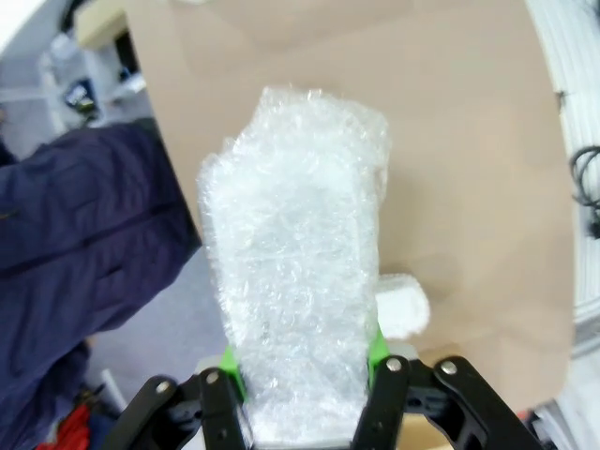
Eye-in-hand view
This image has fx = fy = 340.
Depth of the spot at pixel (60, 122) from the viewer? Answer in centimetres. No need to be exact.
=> 145
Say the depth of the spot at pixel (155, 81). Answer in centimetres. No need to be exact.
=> 46
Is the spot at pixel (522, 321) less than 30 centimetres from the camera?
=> no
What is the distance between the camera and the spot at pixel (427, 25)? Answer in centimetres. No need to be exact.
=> 38
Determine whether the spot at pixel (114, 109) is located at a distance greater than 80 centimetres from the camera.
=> yes
